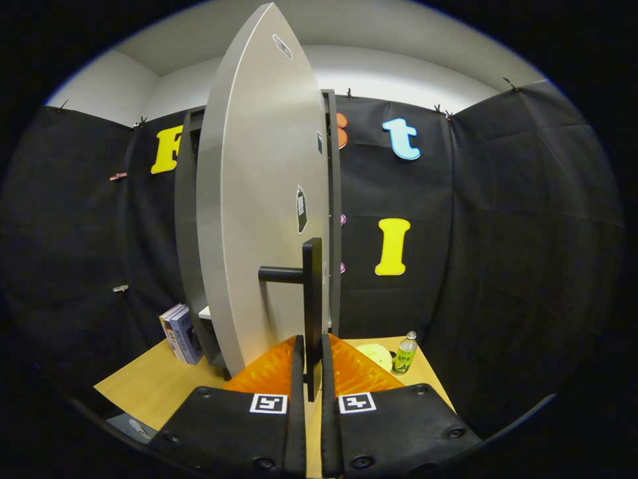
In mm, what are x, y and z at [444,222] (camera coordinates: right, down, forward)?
(564, -92, 860)

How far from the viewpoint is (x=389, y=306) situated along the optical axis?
90.5 cm

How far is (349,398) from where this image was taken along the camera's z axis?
59 mm

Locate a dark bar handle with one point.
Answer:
(311, 299)

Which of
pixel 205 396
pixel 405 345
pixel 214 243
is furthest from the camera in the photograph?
pixel 405 345

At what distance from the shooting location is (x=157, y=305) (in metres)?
0.85

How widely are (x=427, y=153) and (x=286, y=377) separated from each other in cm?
104.7

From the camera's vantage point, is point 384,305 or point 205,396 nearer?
point 205,396

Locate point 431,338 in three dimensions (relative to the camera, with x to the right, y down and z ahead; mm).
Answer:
(591, 577, 912)

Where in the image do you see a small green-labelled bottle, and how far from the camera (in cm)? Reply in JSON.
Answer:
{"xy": [405, 354], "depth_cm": 52.9}

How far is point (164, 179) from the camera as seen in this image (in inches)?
33.41

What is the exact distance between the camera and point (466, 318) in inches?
29.69

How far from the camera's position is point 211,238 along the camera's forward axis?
0.09 meters

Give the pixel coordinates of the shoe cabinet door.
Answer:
[258, 219]

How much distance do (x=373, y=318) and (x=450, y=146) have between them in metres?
1.01

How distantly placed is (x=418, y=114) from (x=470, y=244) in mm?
740

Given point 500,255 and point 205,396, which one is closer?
point 205,396

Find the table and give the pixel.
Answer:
(162, 386)

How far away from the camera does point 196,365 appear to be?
1.875ft

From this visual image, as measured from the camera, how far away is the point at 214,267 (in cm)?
9.3

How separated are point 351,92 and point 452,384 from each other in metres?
1.74
